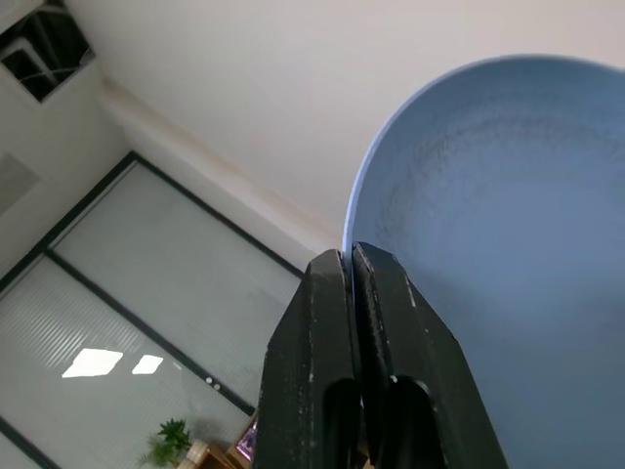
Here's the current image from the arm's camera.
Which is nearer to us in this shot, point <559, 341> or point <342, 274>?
Closer: point <342, 274>
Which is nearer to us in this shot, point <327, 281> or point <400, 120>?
Closer: point <327, 281>
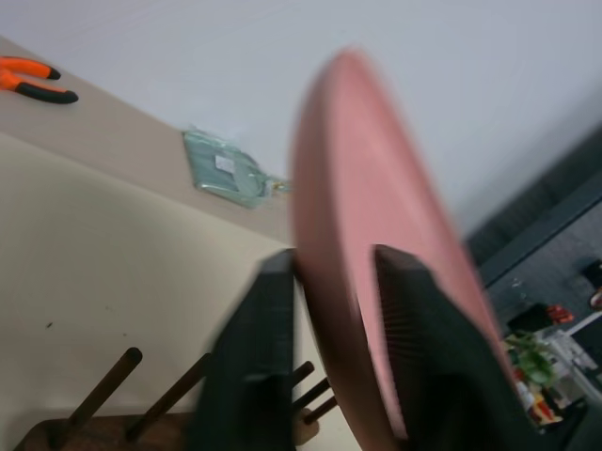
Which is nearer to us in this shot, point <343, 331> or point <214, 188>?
Closer: point <343, 331>
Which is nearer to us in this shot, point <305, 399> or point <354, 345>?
Closer: point <354, 345>
